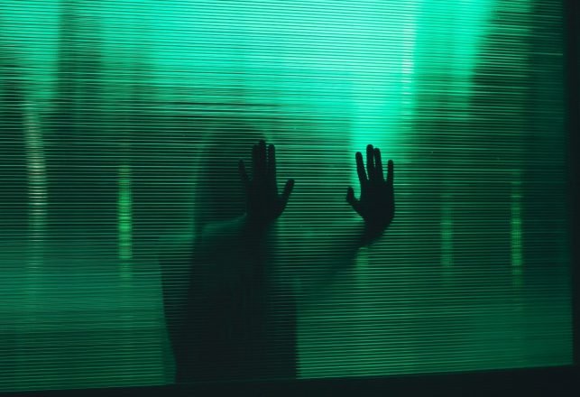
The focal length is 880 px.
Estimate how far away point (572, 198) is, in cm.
207.9
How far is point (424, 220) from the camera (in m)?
2.019
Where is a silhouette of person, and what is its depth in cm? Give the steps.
Position in the image: (243, 267)
Opposite edges: (179, 381), (368, 146)
Size in the image = √((368 − 179)² + (381 − 146)²) = 302 px
Real size ≈ 67.0 cm
Depth = focal length × real size / size in the image = 880 × 67.0 / 302 = 195.2 cm
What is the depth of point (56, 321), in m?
1.873
